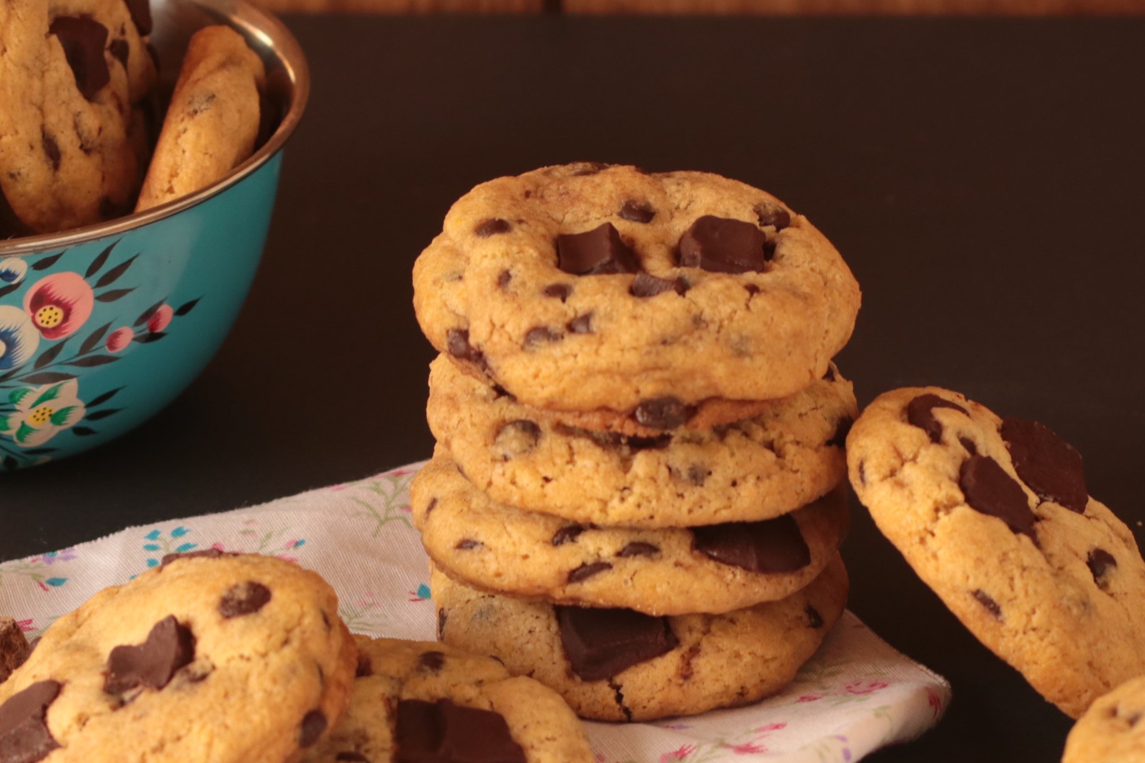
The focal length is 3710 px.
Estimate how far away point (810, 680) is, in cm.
67.7
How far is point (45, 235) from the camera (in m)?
0.704
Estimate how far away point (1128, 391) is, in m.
0.787
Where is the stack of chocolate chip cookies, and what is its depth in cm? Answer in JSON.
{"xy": [636, 433], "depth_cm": 63.9}
